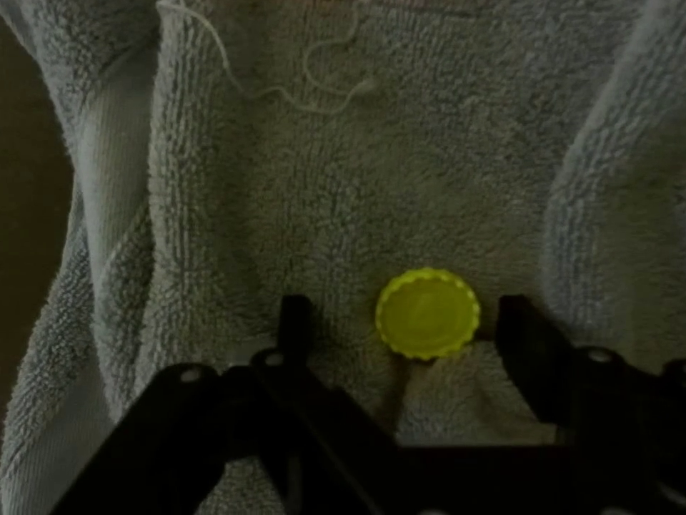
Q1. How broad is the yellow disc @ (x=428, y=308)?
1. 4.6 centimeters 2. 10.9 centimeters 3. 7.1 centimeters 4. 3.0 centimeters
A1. 4

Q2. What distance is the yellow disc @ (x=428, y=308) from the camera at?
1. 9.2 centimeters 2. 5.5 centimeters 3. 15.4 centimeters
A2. 3

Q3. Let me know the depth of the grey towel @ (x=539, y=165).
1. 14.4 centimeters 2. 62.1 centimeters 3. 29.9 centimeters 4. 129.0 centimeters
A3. 1

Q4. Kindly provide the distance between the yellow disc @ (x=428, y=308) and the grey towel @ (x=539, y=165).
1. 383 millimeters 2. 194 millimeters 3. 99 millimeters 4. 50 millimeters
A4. 4

